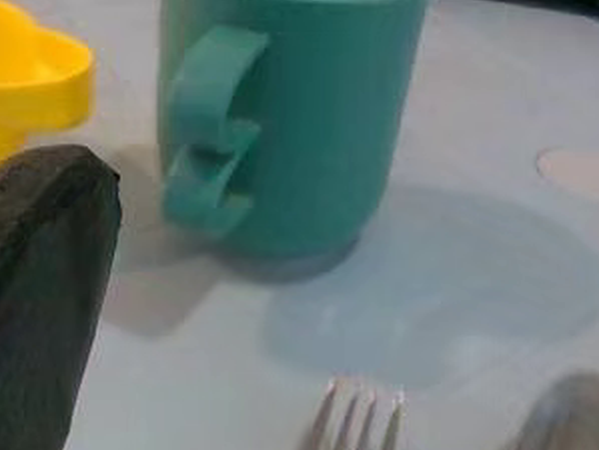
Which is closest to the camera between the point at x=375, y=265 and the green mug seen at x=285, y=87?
green mug seen at x=285, y=87
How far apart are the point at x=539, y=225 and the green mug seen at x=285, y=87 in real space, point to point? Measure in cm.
13.9
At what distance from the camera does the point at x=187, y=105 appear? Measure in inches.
8.2
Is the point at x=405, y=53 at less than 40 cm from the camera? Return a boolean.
True
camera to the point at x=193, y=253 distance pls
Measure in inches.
11.0
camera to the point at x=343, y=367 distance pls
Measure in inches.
9.4
